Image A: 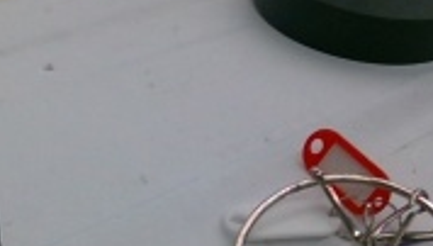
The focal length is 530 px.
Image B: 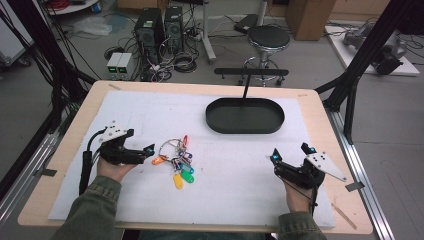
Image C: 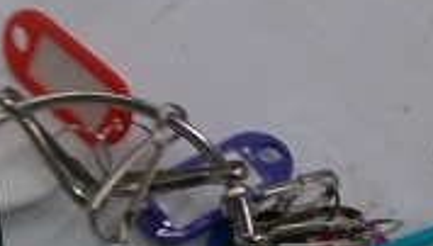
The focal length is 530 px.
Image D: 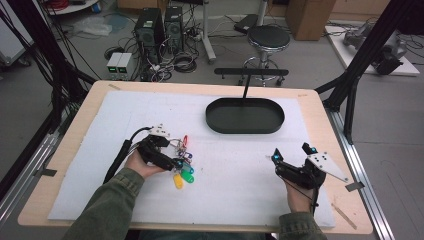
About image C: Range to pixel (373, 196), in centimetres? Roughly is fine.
16 cm.
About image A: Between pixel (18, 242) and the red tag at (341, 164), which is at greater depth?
The red tag at (341, 164).
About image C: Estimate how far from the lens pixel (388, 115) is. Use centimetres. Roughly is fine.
17 cm.
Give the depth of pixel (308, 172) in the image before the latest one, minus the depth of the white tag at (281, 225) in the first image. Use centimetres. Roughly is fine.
-6 cm.
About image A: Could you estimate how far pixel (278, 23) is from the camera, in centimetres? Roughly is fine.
34 cm.
